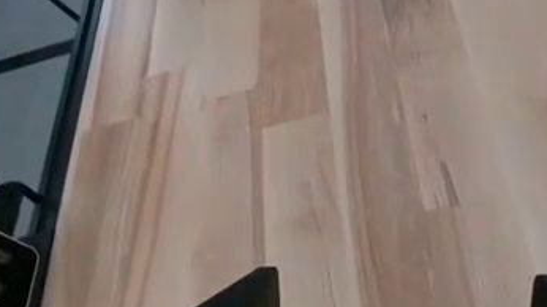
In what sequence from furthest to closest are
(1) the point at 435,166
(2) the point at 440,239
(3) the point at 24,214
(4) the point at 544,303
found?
(3) the point at 24,214 → (1) the point at 435,166 → (2) the point at 440,239 → (4) the point at 544,303

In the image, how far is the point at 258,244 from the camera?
0.925 ft

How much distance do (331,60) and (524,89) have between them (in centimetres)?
12.4

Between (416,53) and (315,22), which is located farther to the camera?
(315,22)

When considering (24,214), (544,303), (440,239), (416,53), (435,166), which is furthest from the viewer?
(24,214)

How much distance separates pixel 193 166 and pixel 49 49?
6.105 ft

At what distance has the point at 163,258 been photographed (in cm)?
30.1

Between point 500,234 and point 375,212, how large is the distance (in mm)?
65

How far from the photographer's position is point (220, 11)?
0.411m

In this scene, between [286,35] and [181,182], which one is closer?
[181,182]

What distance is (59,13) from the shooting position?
6.954ft

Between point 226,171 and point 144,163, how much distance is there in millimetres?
62

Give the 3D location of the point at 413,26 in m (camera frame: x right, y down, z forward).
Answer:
(0.091, -0.082, 0.330)

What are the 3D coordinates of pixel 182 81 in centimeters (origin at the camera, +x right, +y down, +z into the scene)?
(-6.1, -4.9, 38.1)

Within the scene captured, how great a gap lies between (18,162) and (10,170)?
0.033 meters

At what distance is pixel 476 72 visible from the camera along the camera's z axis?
0.954ft

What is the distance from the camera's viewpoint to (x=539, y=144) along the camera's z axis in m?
0.250

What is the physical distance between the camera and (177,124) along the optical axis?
35.9 cm

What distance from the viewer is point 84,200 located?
35.1 cm

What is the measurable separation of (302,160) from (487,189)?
0.352 ft

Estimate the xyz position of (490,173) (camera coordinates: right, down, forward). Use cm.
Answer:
(11.2, 1.0, 25.2)

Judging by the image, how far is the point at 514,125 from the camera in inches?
10.29

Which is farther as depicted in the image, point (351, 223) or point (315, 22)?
point (315, 22)
